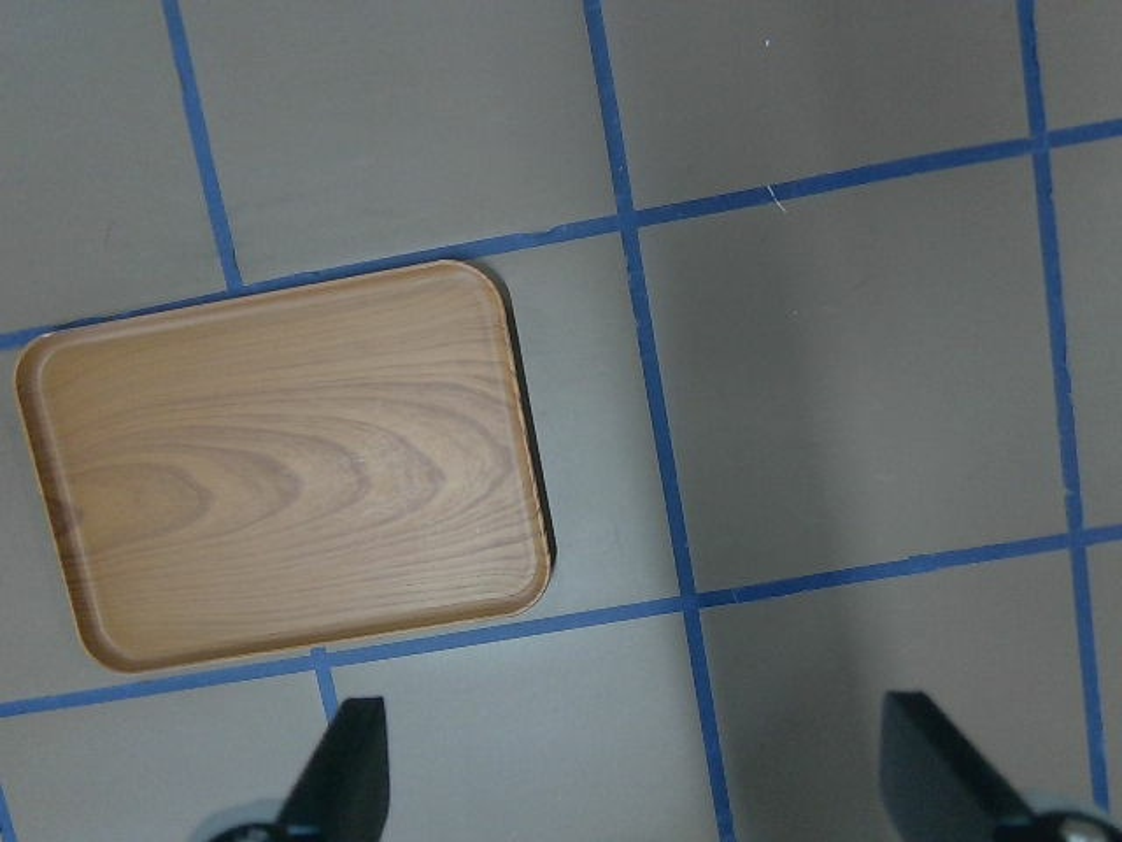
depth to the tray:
50.7 centimeters
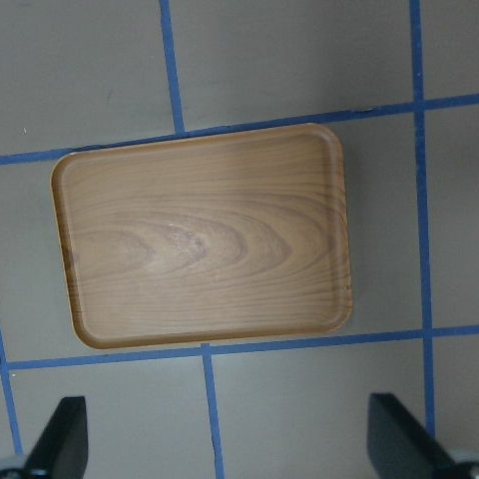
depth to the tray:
50.0 centimeters
